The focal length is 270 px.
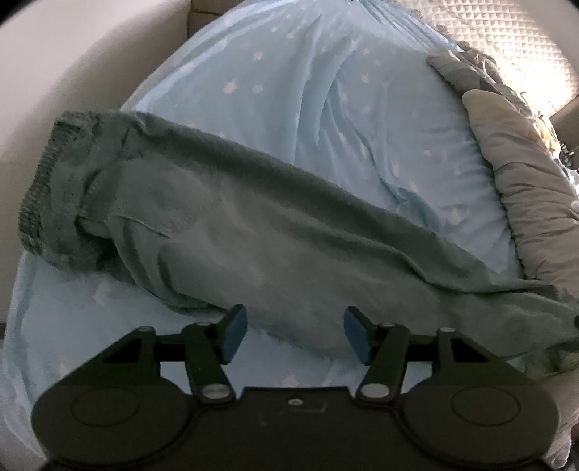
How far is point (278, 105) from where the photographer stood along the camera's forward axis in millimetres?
423

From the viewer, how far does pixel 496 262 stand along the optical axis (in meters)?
0.454

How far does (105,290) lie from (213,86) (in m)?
0.381

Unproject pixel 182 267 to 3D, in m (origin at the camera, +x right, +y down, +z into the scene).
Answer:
(-0.114, 0.021, 0.247)

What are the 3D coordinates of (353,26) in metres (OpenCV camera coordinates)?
(0.179, -0.699, 0.620)

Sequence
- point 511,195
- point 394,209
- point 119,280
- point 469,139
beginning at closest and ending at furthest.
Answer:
point 119,280
point 394,209
point 511,195
point 469,139

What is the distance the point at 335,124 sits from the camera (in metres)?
0.441

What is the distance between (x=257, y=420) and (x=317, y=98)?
514 millimetres

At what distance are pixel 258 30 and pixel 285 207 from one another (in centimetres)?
51.8

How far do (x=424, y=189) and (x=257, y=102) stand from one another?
0.342 m

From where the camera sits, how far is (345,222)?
349mm

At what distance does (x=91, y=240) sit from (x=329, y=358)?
1.054 ft

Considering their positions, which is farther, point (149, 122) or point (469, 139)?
point (469, 139)

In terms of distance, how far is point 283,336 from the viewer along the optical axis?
0.303 m

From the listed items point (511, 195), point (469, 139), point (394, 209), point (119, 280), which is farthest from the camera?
point (469, 139)

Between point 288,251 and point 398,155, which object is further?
point 398,155

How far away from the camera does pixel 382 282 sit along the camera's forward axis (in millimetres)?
341

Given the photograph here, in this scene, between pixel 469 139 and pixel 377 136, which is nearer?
pixel 377 136

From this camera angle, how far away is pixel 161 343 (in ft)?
0.277

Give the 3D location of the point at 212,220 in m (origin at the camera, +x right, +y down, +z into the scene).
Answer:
(-0.095, -0.030, 0.288)

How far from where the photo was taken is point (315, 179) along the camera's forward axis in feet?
1.105

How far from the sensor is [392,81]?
21.64 inches

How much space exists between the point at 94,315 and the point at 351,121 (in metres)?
0.521
